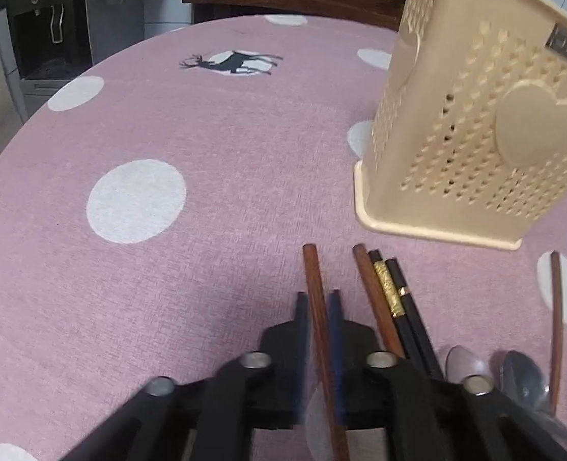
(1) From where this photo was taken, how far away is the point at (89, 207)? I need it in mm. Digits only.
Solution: 175
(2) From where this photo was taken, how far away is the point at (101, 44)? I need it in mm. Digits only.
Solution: 580
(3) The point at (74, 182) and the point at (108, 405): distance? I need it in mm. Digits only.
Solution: 152
